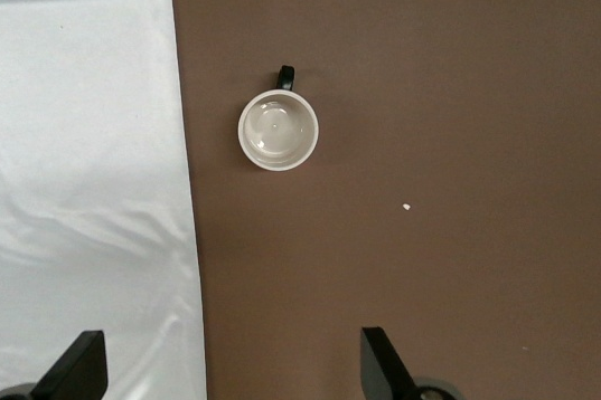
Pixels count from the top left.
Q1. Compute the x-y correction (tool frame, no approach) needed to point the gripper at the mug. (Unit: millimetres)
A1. Just 36 millimeters to the right and 87 millimeters up.

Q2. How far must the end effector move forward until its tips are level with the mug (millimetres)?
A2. 438 millimeters forward.

